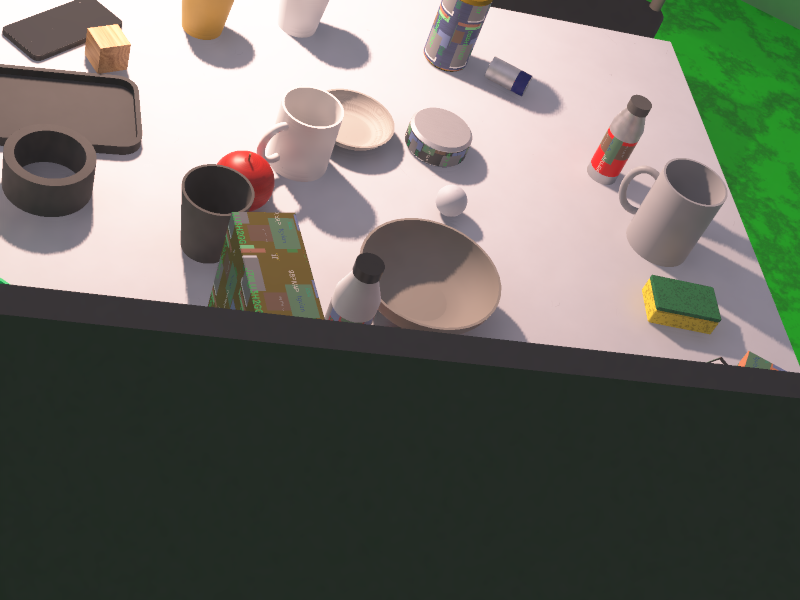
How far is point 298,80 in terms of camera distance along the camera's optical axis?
1557mm

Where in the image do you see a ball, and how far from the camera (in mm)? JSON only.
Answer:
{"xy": [451, 200], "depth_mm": 1435}

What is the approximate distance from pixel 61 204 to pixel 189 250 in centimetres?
14.6

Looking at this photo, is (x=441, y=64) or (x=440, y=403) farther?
(x=441, y=64)

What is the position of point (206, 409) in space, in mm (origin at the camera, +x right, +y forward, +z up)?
(-108, 651, -61)

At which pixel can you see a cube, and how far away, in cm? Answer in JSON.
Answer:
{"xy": [107, 48], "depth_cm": 142.9}

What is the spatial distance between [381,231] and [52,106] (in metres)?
0.422

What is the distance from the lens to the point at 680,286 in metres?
1.457

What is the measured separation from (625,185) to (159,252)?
61.0 centimetres

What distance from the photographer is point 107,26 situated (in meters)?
1.454

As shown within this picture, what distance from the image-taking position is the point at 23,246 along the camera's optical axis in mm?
1240

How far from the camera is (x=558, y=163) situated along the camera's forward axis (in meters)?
1.601

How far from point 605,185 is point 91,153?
695mm

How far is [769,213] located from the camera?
3.099 metres

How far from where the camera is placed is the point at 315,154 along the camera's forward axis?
4.591 feet

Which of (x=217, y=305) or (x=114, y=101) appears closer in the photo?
(x=217, y=305)

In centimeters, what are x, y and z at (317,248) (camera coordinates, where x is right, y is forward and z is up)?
(-9.6, 136.3, 6.0)

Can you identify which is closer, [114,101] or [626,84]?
[114,101]

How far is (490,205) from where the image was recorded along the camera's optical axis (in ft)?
4.928
